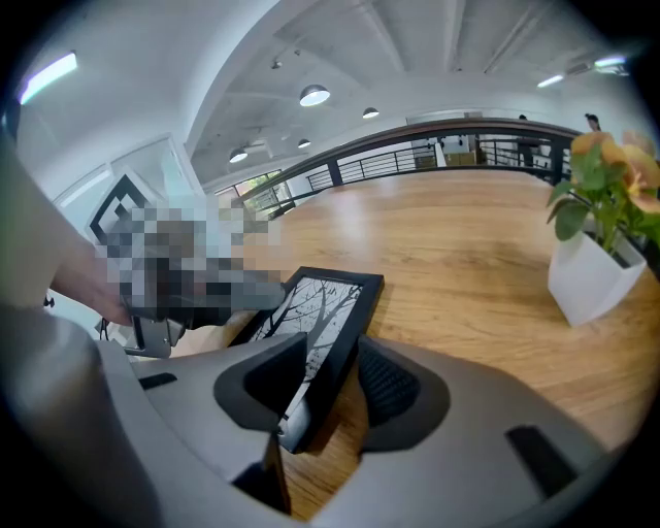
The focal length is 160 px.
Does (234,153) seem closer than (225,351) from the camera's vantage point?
No

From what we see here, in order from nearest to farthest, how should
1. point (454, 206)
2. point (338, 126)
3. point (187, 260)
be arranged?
point (187, 260) → point (454, 206) → point (338, 126)

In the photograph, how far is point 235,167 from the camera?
3.815m

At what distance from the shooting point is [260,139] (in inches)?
147.38

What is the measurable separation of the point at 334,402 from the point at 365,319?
0.212ft

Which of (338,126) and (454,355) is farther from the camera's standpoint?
(338,126)

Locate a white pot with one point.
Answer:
(595,272)

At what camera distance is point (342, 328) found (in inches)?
4.68

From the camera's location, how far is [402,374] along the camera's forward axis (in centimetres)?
6.1

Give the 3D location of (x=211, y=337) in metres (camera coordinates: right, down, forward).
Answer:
(-0.157, 0.101, 0.163)

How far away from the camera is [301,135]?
4.564m

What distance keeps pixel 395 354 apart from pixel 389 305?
0.061 meters

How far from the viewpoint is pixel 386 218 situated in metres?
0.288

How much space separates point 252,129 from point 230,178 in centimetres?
157.9

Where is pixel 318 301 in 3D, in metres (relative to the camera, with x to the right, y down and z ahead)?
(-0.013, 0.041, 0.151)

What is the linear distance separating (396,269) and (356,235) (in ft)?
0.378

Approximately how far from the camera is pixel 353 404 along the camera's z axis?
0.078 metres

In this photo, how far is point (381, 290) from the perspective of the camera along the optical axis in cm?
14.6
